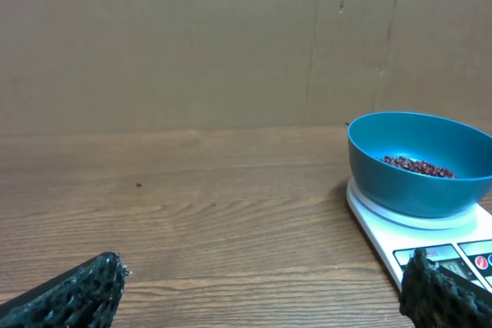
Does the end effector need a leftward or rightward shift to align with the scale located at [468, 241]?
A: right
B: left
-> A: right
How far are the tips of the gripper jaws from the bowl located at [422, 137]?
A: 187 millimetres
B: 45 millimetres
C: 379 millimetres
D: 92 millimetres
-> C: 379 millimetres
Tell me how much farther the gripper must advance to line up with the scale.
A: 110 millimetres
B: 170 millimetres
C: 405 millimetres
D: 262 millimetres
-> B: 170 millimetres
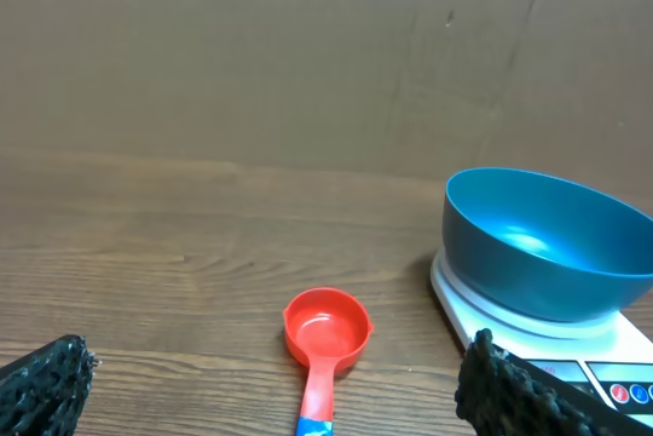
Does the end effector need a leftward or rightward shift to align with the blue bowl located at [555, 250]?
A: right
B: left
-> A: right
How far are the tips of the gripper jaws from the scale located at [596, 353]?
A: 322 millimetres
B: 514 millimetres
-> A: 322 millimetres
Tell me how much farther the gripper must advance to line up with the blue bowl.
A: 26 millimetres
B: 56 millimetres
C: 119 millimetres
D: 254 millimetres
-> D: 254 millimetres
